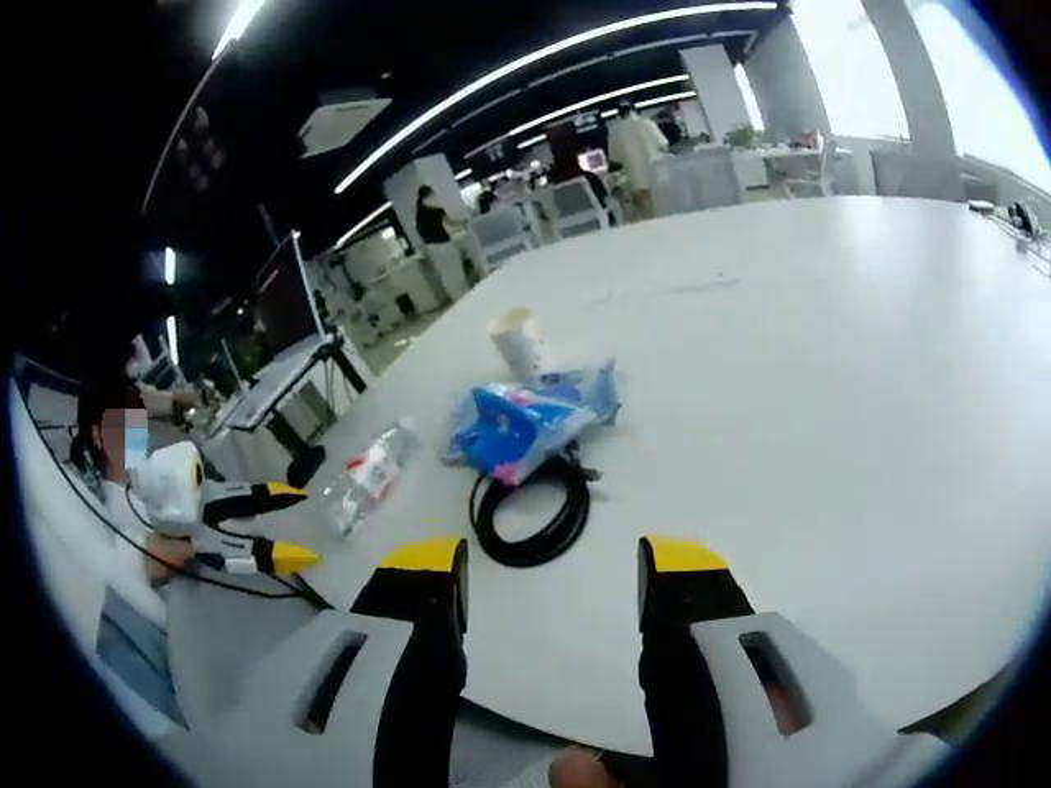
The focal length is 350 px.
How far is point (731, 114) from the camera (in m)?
3.489
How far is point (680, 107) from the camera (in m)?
3.902
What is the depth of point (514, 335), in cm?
41.3
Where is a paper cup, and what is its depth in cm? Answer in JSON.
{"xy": [513, 332], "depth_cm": 41.0}
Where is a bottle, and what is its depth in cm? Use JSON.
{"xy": [358, 488], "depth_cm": 34.1}
